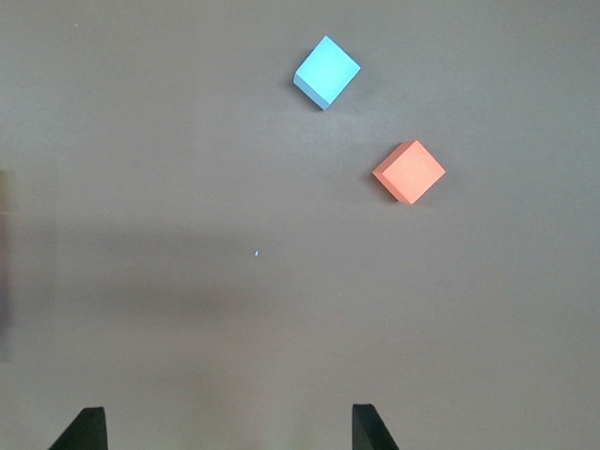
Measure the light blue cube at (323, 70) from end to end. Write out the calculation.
Physical span ≈ 6.0 cm
Edges: (307, 57), (343, 88)
Apparent span = √((343 - 307)² + (88 - 57)²) = 48 px
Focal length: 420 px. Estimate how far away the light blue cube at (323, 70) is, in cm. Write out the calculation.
Distance from the camera = focal length · physical span / apparent span = 420 · 6.0 / 48 = 52.5 cm
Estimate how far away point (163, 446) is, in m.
0.721
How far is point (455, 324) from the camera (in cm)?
65.7
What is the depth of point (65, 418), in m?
0.715
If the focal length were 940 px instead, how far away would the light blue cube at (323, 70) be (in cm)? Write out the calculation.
Distance from the camera = focal length · physical span / apparent span = 940 · 6.0 / 48 = 117.5 cm
